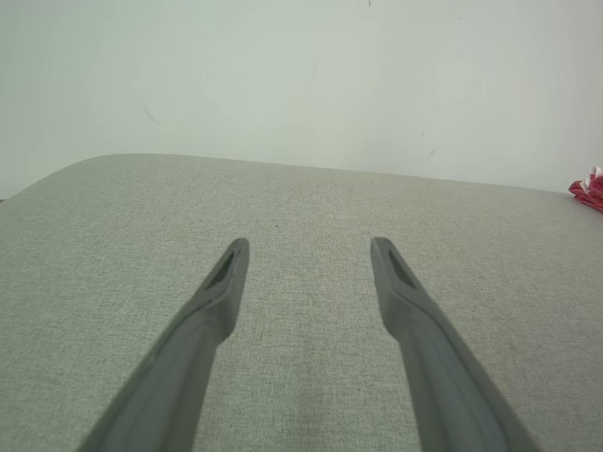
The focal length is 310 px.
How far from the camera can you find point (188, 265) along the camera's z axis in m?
0.24

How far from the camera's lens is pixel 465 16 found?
1.614ft

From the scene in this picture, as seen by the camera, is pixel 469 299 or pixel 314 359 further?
pixel 469 299

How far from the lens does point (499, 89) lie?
550 millimetres

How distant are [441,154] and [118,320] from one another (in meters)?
0.61

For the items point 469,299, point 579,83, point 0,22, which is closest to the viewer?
point 469,299

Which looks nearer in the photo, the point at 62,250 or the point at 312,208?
the point at 62,250

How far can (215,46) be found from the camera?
0.51 meters

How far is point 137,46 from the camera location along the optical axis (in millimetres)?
510

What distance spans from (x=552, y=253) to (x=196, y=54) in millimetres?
583

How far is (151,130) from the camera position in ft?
1.90

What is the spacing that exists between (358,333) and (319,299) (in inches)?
1.39

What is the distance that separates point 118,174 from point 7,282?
0.19 m

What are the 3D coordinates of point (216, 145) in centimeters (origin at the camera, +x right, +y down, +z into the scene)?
(-16.7, -15.8, 59.4)

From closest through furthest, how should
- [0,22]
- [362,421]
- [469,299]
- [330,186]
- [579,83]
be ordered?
[362,421]
[469,299]
[330,186]
[0,22]
[579,83]

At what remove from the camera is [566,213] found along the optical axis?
39.2 centimetres

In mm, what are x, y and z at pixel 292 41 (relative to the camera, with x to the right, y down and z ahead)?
(-17, -315, 509)

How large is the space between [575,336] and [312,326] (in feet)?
0.63

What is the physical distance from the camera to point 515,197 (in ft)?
1.39

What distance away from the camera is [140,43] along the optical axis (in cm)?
50.8

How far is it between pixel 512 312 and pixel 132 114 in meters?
0.65

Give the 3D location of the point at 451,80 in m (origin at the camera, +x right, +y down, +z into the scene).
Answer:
(0.271, -0.265, 0.541)

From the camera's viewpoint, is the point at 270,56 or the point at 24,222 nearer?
the point at 24,222
